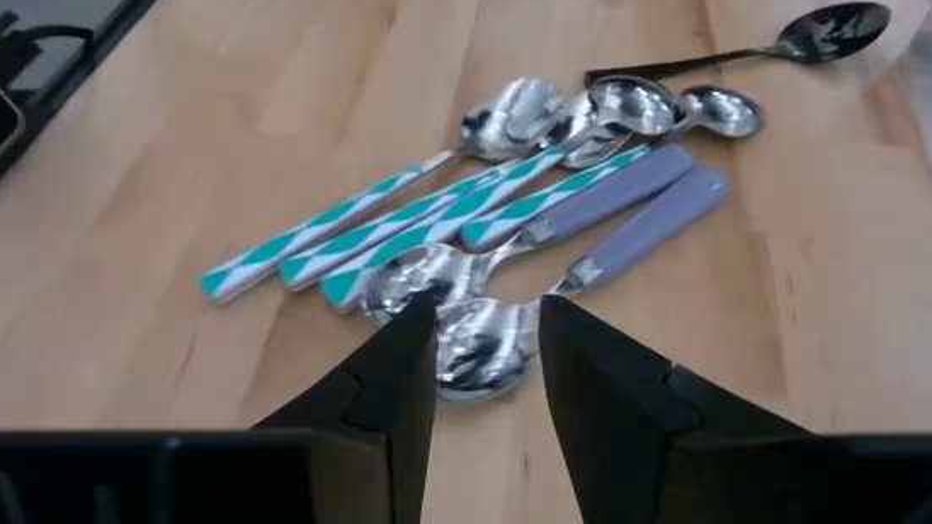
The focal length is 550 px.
Compute the distance along the gripper's forward axis from the finger tips to the dark spoon at (839, 29). Give it in inches. Answer: 8.7 inches.
What's the end-effector-frame vertical offset between the gripper's line and the dark spoon at (839, 29) in inches? Answer: Up by 1.9 inches.
How far is the fingertip position from the teal-and-white patterned handle at (221, 283) in inches? Answer: 5.4 inches.
In this wrist-cam shot, is the dark spoon at (839, 29) right of the fingers? Yes or no? Answer: Yes.
